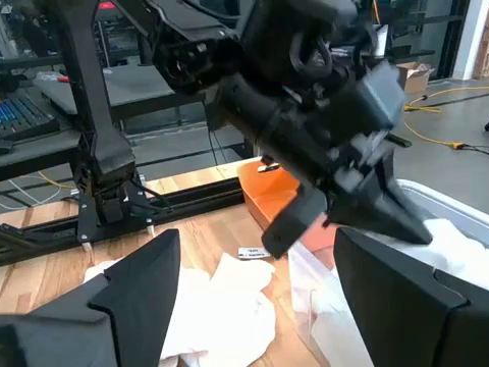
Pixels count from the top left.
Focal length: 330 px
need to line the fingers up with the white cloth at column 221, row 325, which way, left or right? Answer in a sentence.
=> Measured against the claw, the white cloth at column 221, row 325 lies left.
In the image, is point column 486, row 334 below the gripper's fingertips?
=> Yes.
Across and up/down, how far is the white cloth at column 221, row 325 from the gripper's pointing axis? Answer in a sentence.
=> The gripper should go 24 millimetres to the left and 240 millimetres down.
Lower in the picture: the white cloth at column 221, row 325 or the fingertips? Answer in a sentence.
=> In the picture, the white cloth at column 221, row 325 appears lower than the fingertips.
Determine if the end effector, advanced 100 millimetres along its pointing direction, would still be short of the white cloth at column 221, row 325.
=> Yes.
